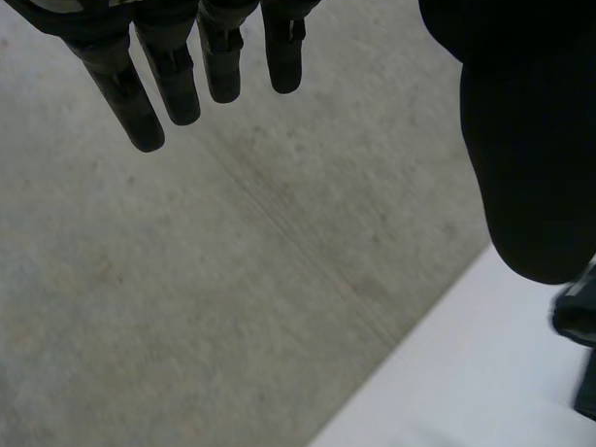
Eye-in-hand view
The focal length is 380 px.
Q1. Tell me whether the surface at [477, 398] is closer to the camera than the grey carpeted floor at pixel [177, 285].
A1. yep

